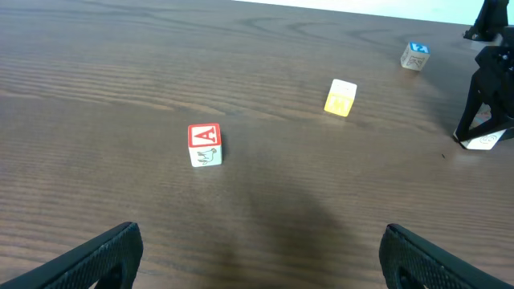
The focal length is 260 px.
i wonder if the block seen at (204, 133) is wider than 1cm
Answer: yes
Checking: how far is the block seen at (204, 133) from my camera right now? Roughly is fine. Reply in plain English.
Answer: The z-distance from the camera to the block seen at (204, 133) is 25cm.
